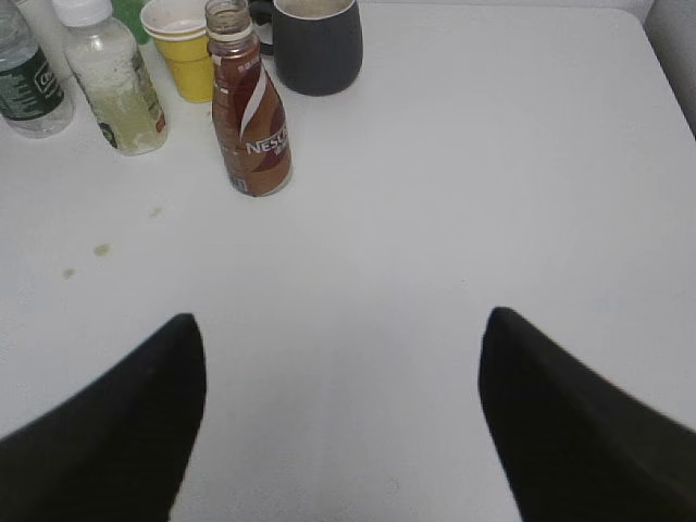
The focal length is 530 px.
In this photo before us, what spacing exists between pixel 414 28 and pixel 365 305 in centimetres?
35.1

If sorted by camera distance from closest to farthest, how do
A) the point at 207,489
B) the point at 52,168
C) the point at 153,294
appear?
the point at 207,489 → the point at 153,294 → the point at 52,168

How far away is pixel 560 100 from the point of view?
51.6cm

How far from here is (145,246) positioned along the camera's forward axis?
0.42 m

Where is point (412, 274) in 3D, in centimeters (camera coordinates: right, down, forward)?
(4.7, 2.5, 40.4)

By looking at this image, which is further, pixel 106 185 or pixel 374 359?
pixel 106 185

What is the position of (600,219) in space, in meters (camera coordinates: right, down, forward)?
(0.201, -0.018, 0.432)

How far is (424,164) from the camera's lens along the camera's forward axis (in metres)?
0.47

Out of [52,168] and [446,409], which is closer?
[446,409]

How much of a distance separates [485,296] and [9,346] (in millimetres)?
339

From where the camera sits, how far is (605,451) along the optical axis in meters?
0.07

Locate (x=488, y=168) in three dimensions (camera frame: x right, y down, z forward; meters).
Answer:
(0.121, -0.064, 0.467)

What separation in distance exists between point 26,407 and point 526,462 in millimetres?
357

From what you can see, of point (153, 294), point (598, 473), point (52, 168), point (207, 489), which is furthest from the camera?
point (52, 168)

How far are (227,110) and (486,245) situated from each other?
0.22 m

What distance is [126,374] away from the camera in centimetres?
9.2

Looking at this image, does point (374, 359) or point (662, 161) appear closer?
point (374, 359)

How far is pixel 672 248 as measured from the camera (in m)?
0.41

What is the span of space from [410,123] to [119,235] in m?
0.27

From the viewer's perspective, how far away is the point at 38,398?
1.160ft

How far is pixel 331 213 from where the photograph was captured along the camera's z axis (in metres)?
0.44

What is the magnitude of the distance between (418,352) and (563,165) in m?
0.22

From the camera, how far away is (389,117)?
508 millimetres
